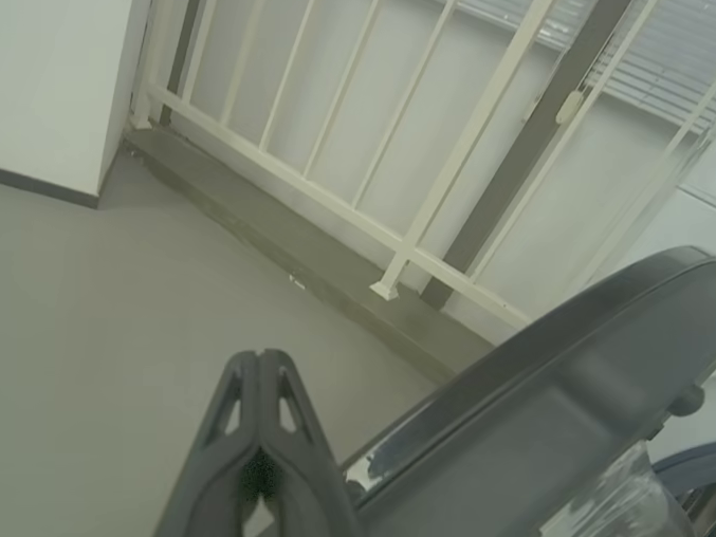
The 3D distance between the spot at pixel <80, 518> and the spot at pixel <197, 224> comes to 1157 mm.
The spot at pixel <17, 446> has a depth from the camera of 744 mm.
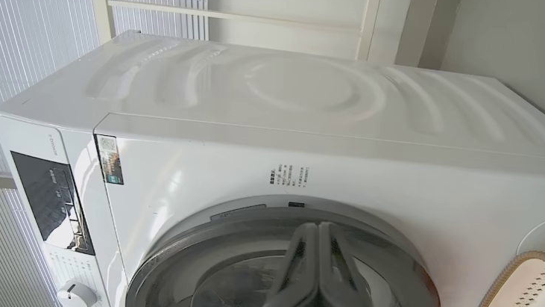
The 3D distance between the spot at pixel <523, 102> and the spot at pixel <192, 26> comes to 968 mm.
The spot at pixel <192, 26> has a depth from the camera of 1212 mm.
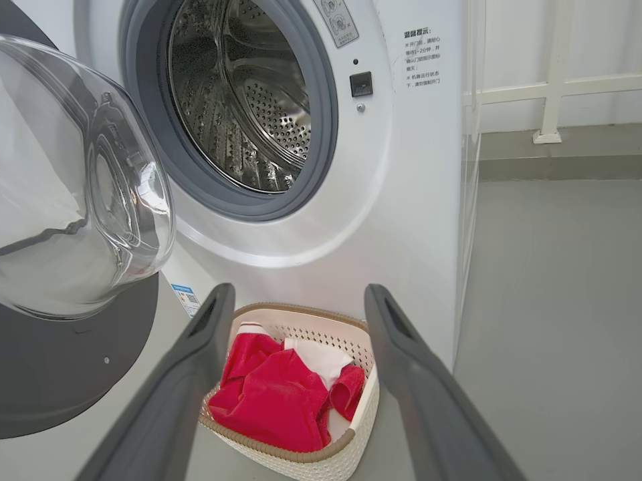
The 3D distance between the spot at pixel <5, 85> and the spot at pixel <74, 437> comes to 648 mm.
The spot at pixel <53, 325> has a depth from the camera of 271 mm.
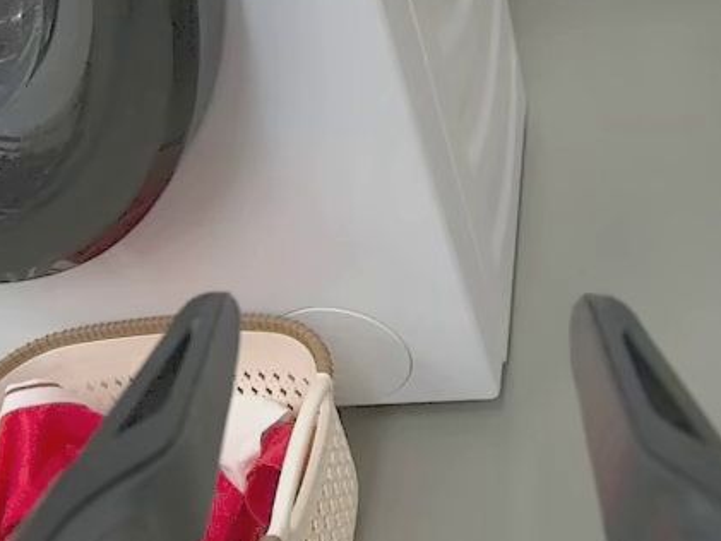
The 3D distance between the spot at pixel <319, 257> and the spot at pixel <45, 321> comes to 244 mm.
The spot at pixel <319, 257> has a depth from the camera of 548 mm.
